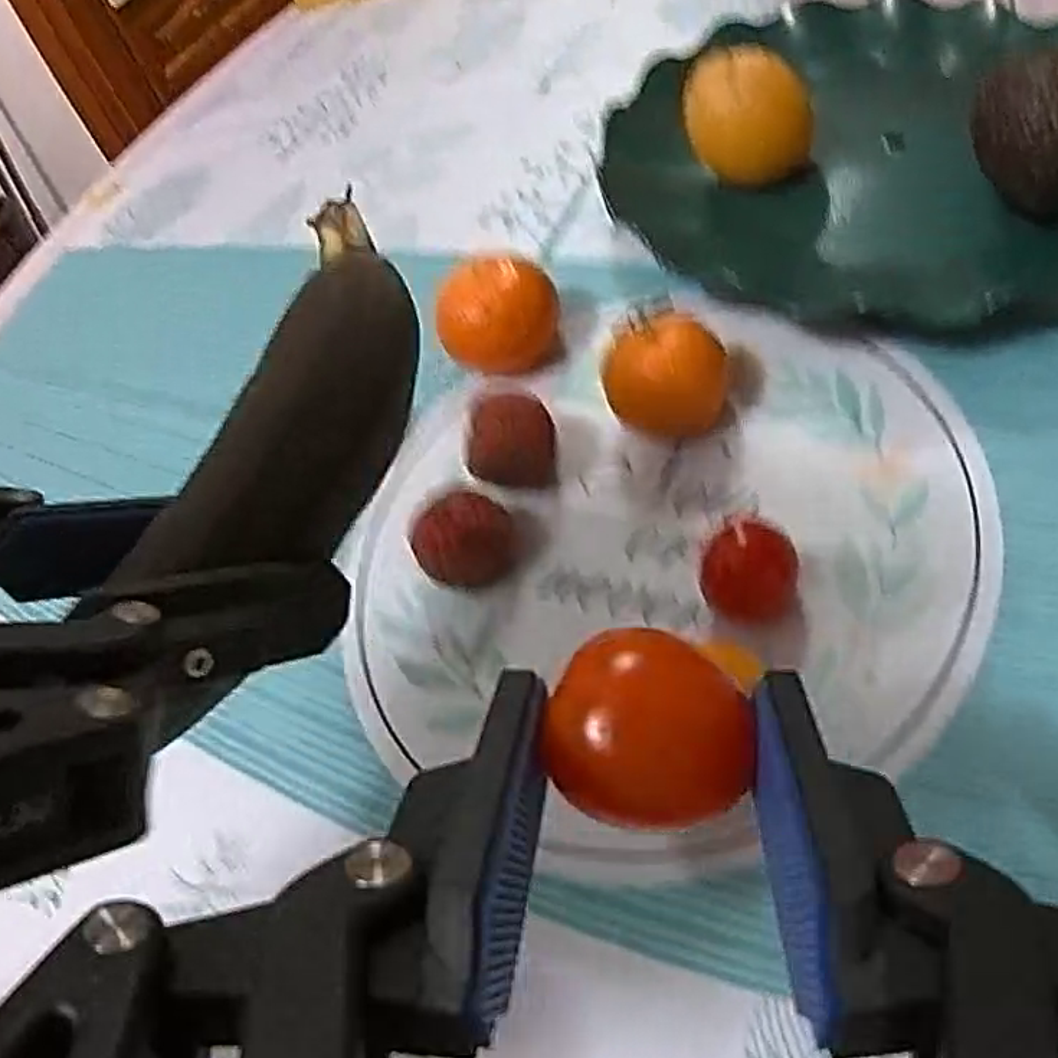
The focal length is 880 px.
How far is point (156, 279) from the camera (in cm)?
43.0
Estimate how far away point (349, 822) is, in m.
0.222
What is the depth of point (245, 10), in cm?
137.5
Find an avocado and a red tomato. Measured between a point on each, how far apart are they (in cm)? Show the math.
Avocado: at (1051, 136), depth ≈ 25.9 cm
Red tomato: at (645, 726), depth ≈ 10.4 cm
Difference across the image ≈ 19.8 cm
Depth difference = 25.9 - 10.4 = 15.5 cm
Total distance = √(difference across the image² + depth difference²) = √(19.8² + 15.5²) = 25.1 cm
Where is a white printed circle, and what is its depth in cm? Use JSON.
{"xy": [933, 485], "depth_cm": 24.6}
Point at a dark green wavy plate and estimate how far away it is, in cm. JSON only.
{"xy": [904, 241], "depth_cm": 30.3}
